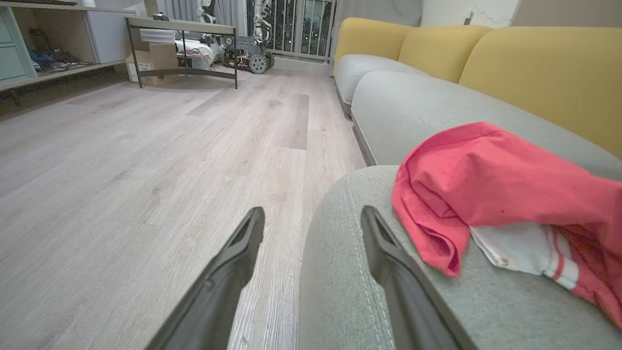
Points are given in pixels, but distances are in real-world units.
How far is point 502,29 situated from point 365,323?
1.752 metres

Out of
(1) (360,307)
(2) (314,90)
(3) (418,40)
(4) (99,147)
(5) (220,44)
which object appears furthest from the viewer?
(5) (220,44)

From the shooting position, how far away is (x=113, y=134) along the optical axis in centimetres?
115.9

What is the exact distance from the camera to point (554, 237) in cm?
19.7

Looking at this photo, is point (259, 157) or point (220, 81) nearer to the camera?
point (259, 157)

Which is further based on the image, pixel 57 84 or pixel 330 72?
pixel 330 72

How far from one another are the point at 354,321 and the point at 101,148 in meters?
1.276

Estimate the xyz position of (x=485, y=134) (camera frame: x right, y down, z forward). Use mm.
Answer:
(186, -44, 258)

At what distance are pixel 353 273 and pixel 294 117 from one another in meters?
1.540

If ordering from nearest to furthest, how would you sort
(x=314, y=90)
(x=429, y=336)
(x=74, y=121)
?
1. (x=429, y=336)
2. (x=74, y=121)
3. (x=314, y=90)

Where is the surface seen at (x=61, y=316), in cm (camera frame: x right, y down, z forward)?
(-48.8, 27.7, 45.4)

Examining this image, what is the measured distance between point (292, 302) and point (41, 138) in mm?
1361

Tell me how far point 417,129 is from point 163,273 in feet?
2.442

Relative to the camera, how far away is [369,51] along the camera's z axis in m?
2.622

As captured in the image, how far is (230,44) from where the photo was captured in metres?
3.107

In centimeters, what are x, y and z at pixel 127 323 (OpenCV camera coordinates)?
(-35.7, 28.9, 46.3)

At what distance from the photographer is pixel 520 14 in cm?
149.4

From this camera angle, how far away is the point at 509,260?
0.196 meters

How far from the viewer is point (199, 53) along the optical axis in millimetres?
2577

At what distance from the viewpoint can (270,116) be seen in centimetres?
164.0

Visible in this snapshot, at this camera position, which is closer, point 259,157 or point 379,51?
point 259,157

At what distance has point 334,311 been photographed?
21.1cm

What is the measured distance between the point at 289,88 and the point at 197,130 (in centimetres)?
137.6
